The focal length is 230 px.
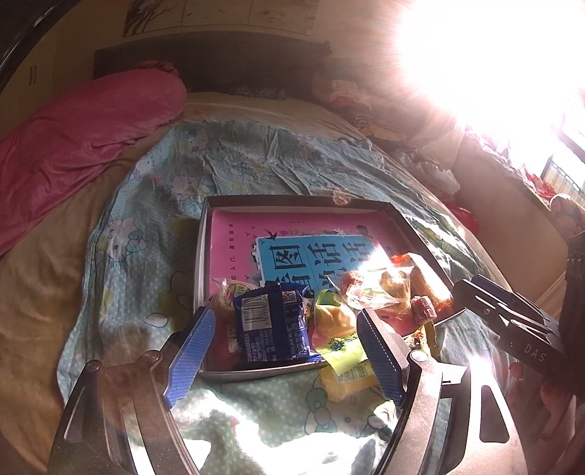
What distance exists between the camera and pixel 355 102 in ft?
4.386

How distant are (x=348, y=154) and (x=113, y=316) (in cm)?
66.4

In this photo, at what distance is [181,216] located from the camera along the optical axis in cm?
28.4

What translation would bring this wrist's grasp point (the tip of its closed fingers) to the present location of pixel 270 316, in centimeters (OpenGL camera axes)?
(-1.3, -1.5, -3.4)

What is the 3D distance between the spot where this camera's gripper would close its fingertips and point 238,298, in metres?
0.054

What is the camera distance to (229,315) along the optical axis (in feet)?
0.590

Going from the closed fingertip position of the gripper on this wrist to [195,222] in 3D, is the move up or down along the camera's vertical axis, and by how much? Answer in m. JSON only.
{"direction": "up", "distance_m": 0.072}

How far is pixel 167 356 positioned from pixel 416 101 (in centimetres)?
212.0

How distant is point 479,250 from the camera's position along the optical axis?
0.394 m

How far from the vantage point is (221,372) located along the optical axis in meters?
0.139

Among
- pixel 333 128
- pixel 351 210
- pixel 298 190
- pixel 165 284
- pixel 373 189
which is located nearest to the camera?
pixel 165 284

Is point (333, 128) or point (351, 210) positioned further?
point (333, 128)

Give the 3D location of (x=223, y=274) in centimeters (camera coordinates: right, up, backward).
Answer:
(-7.0, -2.6, -23.6)

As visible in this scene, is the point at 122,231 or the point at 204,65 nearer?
the point at 122,231

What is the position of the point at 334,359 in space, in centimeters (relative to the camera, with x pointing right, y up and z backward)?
(3.5, -8.2, -15.5)

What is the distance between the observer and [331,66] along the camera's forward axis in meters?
1.304

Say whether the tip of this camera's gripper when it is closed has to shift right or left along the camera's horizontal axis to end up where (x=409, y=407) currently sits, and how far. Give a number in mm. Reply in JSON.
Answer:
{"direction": "right", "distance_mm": 37}

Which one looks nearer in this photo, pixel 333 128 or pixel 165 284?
pixel 165 284

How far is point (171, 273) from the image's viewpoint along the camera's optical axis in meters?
0.218

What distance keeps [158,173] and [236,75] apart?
1.655m

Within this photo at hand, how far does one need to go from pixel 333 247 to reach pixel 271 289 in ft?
0.487

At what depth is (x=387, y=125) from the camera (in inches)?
56.57

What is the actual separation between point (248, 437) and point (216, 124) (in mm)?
628

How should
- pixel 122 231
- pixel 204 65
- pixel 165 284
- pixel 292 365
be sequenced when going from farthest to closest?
pixel 204 65, pixel 122 231, pixel 165 284, pixel 292 365

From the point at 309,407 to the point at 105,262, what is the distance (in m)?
0.261

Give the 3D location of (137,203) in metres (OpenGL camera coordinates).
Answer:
(-0.244, 0.076, -0.302)

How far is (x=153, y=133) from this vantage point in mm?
570
